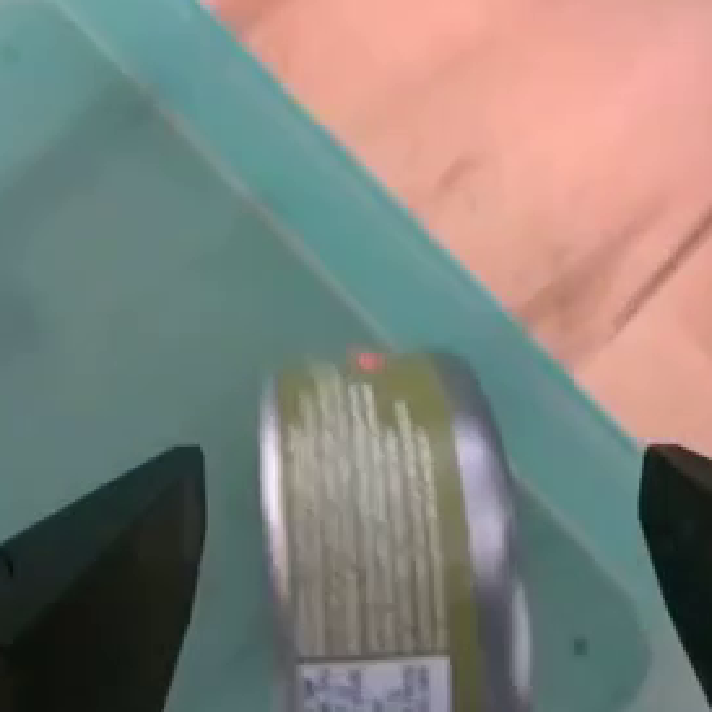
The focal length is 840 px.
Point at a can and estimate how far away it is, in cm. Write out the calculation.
Location: (385, 557)
Edges: (272, 583), (518, 565)
Apparent size = √((518 − 272)² + (583 − 565)²) = 247 px
Actual size ≈ 3.5 cm
Depth = focal length × actual size / apparent size = 840 × 3.5 / 247 = 11.9 cm
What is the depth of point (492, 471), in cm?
12.4
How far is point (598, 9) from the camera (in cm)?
22.0
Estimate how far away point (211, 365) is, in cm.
20.1
